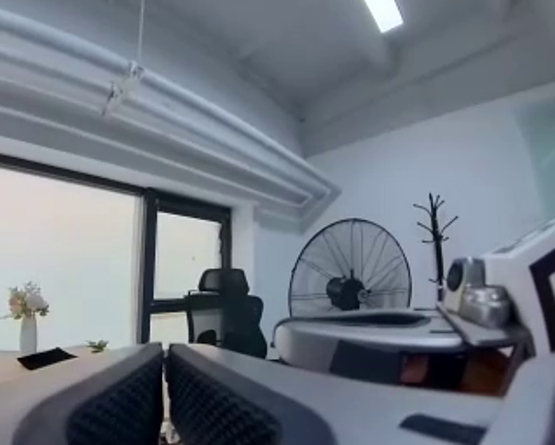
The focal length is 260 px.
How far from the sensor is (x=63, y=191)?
130.0 centimetres

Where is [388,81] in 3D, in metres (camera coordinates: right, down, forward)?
(1.353, -1.549, 2.958)

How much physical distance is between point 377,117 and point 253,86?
1.412 m

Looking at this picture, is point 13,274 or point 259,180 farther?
point 259,180

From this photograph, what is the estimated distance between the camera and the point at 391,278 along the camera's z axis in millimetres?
1432

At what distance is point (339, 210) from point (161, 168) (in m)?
2.078

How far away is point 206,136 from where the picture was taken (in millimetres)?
1608

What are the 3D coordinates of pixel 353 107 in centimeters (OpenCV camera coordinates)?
(95.6, -132.7, 316.2)

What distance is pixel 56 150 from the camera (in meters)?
1.027

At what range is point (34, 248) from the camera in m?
1.096

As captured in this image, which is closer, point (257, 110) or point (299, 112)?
point (257, 110)

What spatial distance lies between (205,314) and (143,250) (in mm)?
639

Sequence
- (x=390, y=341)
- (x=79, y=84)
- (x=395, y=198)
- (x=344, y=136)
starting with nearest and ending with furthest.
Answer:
(x=390, y=341) → (x=79, y=84) → (x=395, y=198) → (x=344, y=136)

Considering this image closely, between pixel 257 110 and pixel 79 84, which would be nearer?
pixel 79 84

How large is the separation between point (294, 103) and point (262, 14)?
55.01 inches

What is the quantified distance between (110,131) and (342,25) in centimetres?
241.4

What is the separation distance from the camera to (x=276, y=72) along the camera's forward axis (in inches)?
113.83

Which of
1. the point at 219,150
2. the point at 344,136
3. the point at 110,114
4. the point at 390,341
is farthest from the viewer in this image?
the point at 344,136

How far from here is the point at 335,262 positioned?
159.0 centimetres

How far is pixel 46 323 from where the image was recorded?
110.1 centimetres

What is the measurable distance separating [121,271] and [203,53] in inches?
81.53

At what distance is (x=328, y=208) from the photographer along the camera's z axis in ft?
10.445

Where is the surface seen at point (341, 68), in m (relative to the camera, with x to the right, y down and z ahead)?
(0.841, -1.743, 2.996)
